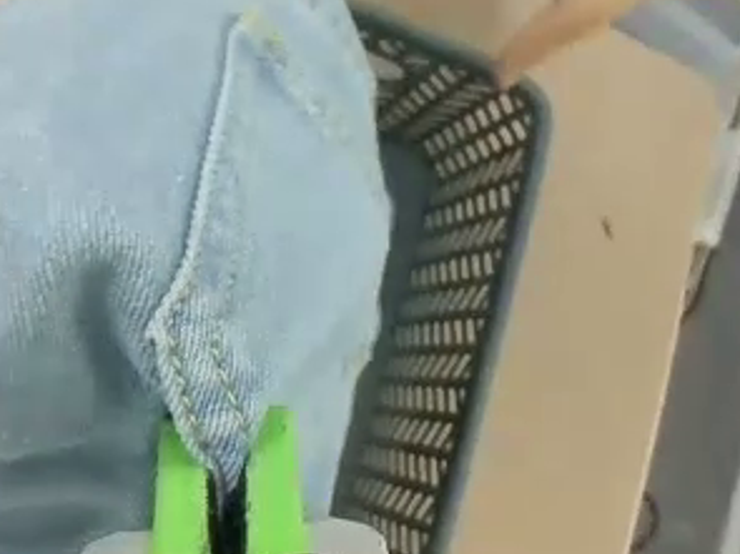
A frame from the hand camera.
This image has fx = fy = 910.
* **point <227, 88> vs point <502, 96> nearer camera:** point <227, 88>
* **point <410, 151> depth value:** 550 mm
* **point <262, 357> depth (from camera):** 138 mm
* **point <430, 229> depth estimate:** 540 mm
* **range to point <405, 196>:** 546 mm
